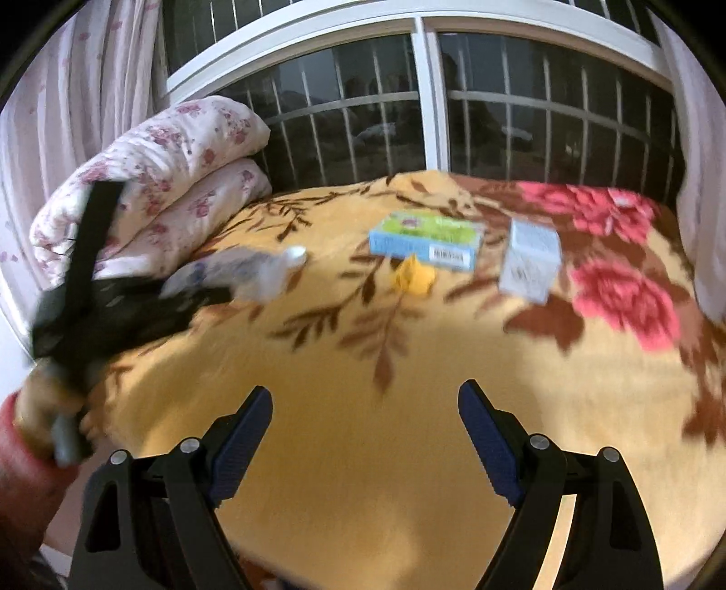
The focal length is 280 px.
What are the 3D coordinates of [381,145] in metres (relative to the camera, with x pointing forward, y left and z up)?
(0.668, -0.045, 0.466)

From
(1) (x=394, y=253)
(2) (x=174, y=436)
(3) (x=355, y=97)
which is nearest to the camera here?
(2) (x=174, y=436)

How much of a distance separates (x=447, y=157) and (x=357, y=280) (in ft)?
1.347

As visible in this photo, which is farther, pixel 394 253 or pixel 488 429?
pixel 394 253

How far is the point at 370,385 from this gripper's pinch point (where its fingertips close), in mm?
81

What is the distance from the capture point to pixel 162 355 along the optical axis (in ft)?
0.832

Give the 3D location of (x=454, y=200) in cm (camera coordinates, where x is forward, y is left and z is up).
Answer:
(47.7, -16.8, 21.5)

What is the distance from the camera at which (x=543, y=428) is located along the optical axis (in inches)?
6.22

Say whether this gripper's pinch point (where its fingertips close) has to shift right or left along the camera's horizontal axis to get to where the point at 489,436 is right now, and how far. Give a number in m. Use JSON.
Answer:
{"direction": "right", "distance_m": 0.040}

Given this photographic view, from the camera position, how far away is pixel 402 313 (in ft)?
0.951

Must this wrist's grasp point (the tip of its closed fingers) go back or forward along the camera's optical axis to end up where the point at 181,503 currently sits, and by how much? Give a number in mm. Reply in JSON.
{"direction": "back", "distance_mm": 84}

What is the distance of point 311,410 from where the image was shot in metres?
0.193

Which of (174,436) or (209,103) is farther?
(209,103)

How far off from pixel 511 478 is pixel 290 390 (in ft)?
0.593

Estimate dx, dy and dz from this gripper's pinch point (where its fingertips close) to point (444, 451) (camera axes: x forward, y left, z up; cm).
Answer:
(2.7, -4.9, -5.0)

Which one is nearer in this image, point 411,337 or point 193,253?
point 411,337

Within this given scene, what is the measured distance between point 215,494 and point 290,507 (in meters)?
0.106

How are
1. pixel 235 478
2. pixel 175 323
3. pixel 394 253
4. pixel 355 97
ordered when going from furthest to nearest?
1. pixel 355 97
2. pixel 394 253
3. pixel 175 323
4. pixel 235 478

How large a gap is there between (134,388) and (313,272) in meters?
0.264

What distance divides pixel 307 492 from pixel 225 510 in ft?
0.213

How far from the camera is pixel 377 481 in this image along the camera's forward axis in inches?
5.74

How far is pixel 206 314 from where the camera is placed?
318mm

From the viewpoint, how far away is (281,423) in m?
0.187

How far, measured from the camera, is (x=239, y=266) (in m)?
0.223

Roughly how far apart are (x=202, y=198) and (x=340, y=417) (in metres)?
0.525

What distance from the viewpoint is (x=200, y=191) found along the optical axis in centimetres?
46.5

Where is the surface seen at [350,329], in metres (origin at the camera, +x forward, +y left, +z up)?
(0.282, 0.015, -0.014)
